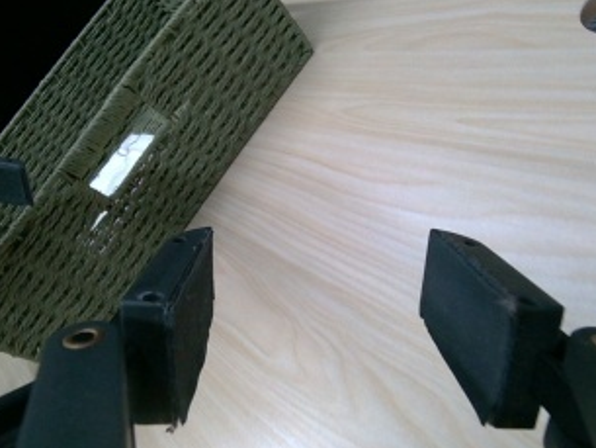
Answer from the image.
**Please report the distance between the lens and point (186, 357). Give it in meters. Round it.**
about 0.08 m

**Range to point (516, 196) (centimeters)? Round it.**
about 24 cm

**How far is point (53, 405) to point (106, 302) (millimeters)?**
about 342 mm

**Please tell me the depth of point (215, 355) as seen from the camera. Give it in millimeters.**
about 296 mm

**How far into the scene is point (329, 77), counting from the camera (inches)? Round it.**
about 15 in

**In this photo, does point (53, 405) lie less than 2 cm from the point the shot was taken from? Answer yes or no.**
no

